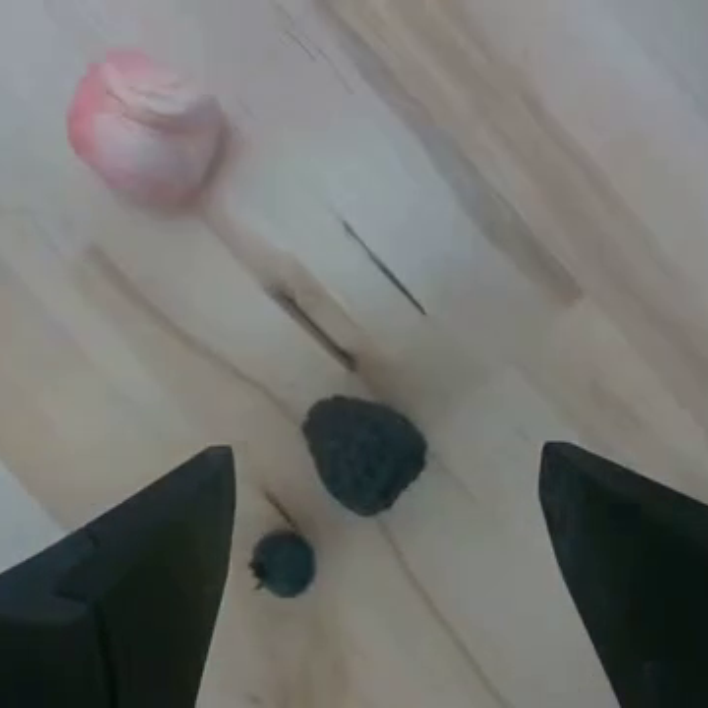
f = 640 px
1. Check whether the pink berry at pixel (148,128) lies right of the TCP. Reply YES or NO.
NO
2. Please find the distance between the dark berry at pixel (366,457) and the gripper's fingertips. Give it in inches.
~1.0 inches
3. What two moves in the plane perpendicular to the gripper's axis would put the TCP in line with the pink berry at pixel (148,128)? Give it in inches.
1.8 inches to the left and 2.1 inches up
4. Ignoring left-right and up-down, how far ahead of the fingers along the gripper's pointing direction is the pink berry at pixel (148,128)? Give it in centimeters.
~3.9 centimeters
